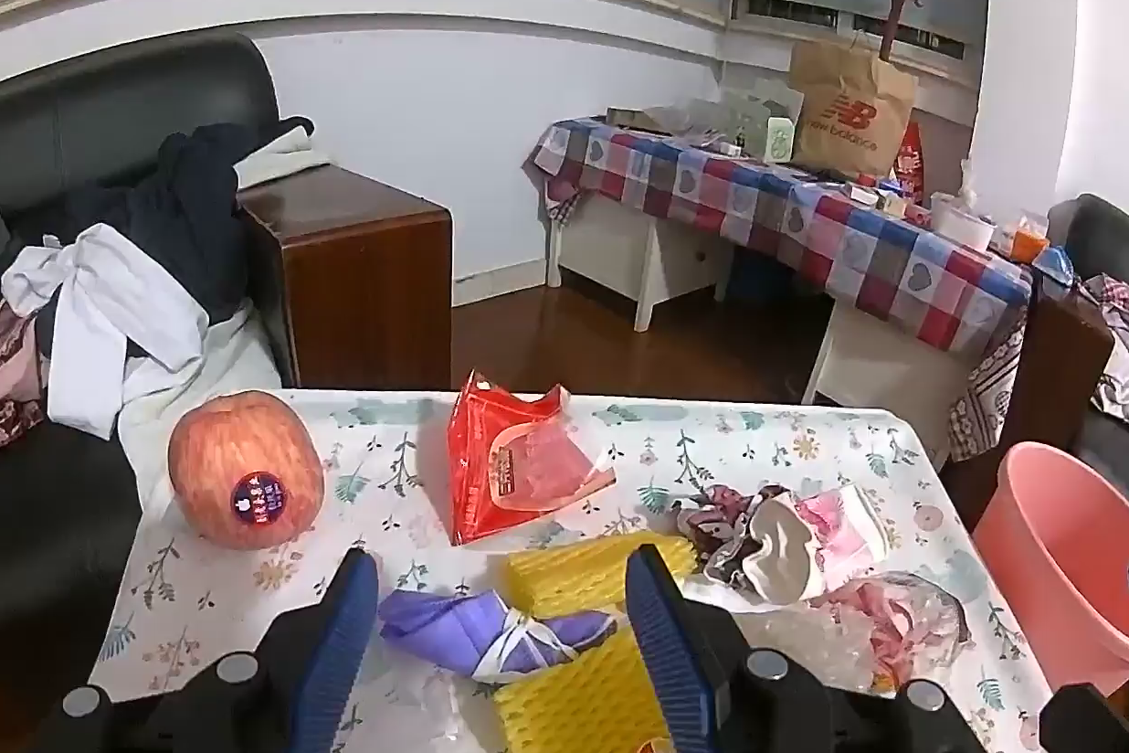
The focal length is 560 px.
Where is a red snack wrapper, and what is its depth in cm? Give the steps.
Position in the image: (521, 462)
Endpoints: (487, 380), (536, 517)
Size in pixels = sqrt((536 - 487)^2 + (517 - 380)^2) = 145 px
True size ≈ 8.1 cm
Distance from the camera = focal length * true size / size in pixels = 560 * 8.1 / 145 = 31.3 cm
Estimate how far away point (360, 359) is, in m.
0.555
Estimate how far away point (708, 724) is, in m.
0.066
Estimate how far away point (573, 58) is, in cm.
135.6
